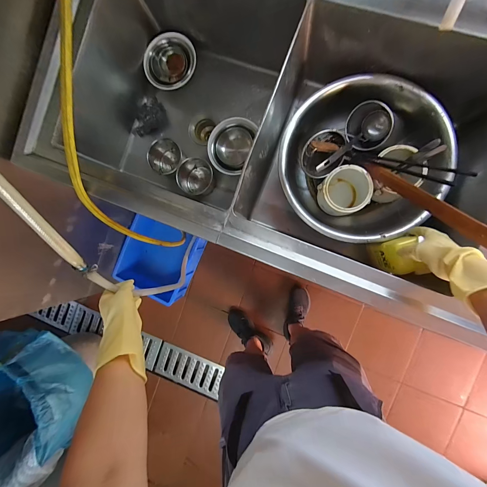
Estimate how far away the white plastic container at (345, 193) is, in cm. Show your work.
Edge pixels: (317, 190), (373, 189)
Actual size ≈ 16.6 cm
Apparent size = √((373 − 317)² + (190 − 189)²) = 56 px
Focal length ≈ 250 px
Depth = focal length × actual size ÷ apparent size = 250 × 16.6 ÷ 56 = 74.1 cm
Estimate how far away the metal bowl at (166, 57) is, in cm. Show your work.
Edge pixels: (169, 31), (169, 90)
Actual size ≈ 20.1 cm
Apparent size = 90 − 31 = 59 px
Depth = focal length × actual size ÷ apparent size = 250 × 20.1 ÷ 59 = 85.2 cm
